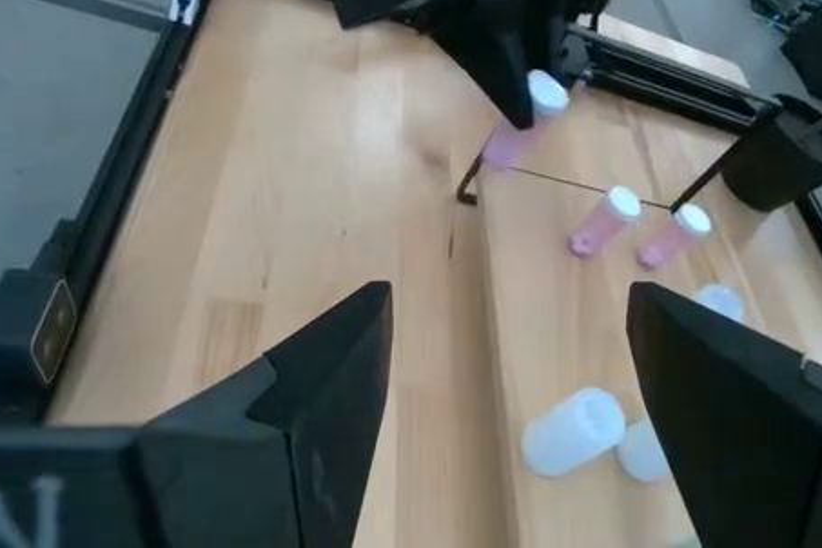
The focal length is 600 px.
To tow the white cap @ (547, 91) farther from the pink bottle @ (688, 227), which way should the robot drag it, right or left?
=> left
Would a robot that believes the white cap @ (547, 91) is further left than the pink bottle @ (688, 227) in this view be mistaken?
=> no
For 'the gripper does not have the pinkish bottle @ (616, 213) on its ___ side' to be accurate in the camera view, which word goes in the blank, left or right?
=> left
